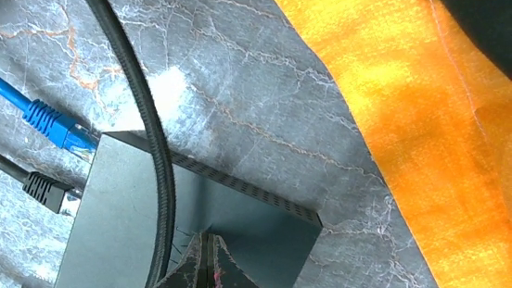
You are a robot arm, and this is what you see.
- Which way should I jog the tool to line it up with the blue plug at 57,131, left or right? Reply in plain English.
- That's left.
- Does the end effector have to travel left to line up with the black plug at 49,191?
- Yes
- Please estimate how far the blue plug at 57,131 lies ahead of the gripper tips along its pointing axis. (Unit: millimeters) Reply in plain English.
- 50 millimetres or so.
